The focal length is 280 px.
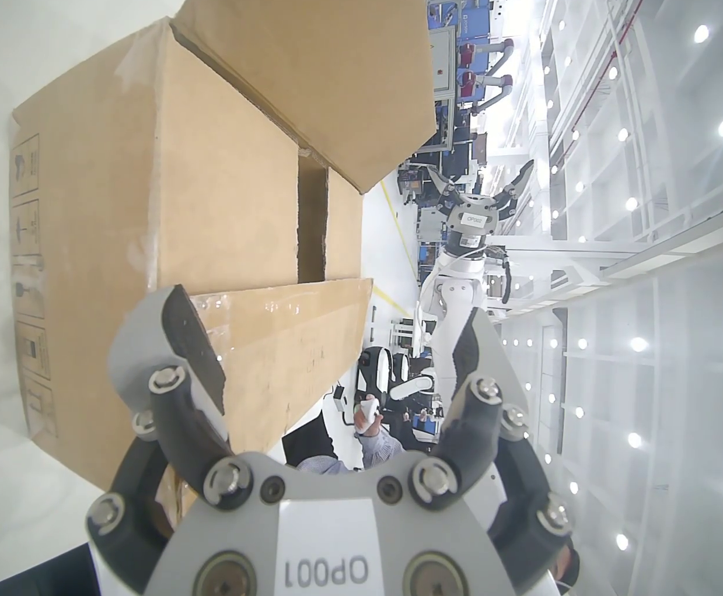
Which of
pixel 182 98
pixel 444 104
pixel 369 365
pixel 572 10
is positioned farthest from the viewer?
pixel 572 10

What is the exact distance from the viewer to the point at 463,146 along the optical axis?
4.737m

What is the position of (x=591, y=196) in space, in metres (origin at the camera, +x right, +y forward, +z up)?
(4.143, 5.095, 1.826)

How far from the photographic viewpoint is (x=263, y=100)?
0.153 m

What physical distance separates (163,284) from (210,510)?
8.7cm

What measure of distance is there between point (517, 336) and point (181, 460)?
324.16 inches

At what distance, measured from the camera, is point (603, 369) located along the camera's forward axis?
4.822 meters

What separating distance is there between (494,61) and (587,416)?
6194 mm

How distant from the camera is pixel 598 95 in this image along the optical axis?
4.602m

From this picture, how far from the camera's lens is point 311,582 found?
45 mm

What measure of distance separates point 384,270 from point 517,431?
4301 mm

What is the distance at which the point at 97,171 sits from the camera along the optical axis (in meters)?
0.106

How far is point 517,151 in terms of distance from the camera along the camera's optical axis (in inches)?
249.65

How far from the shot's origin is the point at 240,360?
0.482 ft

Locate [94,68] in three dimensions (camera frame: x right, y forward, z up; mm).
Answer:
(-118, 102, 103)

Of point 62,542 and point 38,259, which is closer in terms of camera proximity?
point 38,259

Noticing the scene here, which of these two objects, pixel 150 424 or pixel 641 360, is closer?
pixel 150 424

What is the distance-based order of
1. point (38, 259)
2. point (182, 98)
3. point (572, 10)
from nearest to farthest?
point (182, 98), point (38, 259), point (572, 10)

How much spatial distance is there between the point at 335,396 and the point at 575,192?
19.594ft

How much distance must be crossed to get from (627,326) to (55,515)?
6.151m

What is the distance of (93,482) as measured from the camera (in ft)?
0.458

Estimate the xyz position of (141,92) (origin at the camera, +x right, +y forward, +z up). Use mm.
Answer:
(-85, 94, 80)

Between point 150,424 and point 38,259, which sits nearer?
point 150,424
